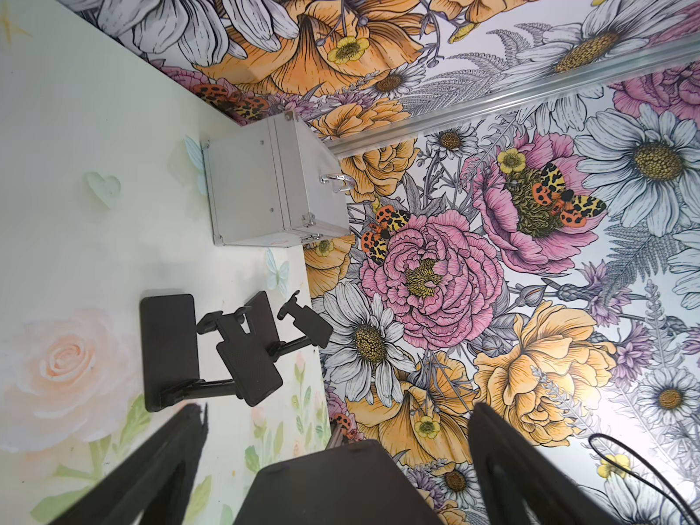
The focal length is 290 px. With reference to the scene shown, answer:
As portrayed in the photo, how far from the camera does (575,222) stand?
721mm

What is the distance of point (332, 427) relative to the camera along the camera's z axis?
87.5 cm

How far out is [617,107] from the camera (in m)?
0.687

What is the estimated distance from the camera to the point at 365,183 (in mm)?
816

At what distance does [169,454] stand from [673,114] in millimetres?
1024

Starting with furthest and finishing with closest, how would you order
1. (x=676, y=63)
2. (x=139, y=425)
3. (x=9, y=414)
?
1. (x=676, y=63)
2. (x=139, y=425)
3. (x=9, y=414)

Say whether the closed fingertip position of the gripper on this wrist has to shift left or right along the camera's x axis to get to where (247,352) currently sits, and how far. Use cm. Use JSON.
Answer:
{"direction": "left", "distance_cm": 11.0}

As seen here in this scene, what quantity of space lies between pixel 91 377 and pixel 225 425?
0.207m

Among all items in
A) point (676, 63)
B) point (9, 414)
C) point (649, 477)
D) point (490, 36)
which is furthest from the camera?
point (649, 477)

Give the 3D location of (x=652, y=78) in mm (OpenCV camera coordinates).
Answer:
(672, -383, 671)

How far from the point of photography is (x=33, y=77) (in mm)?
246

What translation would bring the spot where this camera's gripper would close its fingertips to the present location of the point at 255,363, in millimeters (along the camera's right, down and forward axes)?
(-101, 55, 225)

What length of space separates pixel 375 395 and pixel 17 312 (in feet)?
2.568

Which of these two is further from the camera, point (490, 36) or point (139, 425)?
point (490, 36)

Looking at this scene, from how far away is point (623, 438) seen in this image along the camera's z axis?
28.87 inches

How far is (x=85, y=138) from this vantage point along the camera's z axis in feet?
0.929

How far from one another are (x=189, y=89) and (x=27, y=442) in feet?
1.504

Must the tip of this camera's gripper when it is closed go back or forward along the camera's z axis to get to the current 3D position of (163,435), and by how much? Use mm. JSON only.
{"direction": "back", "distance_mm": 23}

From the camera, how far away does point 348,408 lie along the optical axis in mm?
873

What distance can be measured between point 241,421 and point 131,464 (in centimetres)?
44.9

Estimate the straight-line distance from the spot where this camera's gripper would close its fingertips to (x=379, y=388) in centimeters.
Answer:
81.0

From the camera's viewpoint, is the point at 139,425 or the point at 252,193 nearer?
the point at 139,425

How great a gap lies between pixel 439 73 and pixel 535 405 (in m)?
0.768

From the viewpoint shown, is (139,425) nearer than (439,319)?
Yes

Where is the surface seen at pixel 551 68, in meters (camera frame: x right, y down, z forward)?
(0.443, -0.399, 0.653)

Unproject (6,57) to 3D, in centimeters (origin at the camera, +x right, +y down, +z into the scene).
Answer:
(-28.7, -16.1, 22.9)

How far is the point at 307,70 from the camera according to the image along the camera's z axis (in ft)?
1.562
